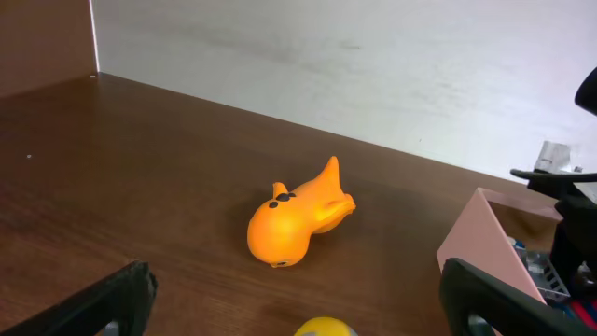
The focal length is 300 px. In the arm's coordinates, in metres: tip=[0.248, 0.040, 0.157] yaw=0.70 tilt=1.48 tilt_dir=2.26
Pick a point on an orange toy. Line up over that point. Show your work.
Orange toy: at (303, 213)
Where the gripper would land: below the picture
Gap right in the picture ≈ 0.025 m
Gap up in the picture ≈ 0.168 m
Picture right, in the arm's axes = (cos(yaw), sin(yaw)) = (cos(0.70), sin(0.70)) = (0.765, 0.644)
Picture up, in the arm's axes = (-sin(yaw), cos(yaw)) = (-0.644, 0.765)
Move = gap right · picture right + gap up · picture up = 0.025 · (0.765, 0.644) + 0.168 · (-0.644, 0.765) = (-0.089, 0.145) m
Goal = tip + move = (0.248, 0.040) + (-0.089, 0.145) = (0.159, 0.185) m
Length of the move = √((-0.089)² + 0.145²) = 0.170 m
Lined up before the move (within 0.02 m)? 0.170 ≥ 0.02, so no
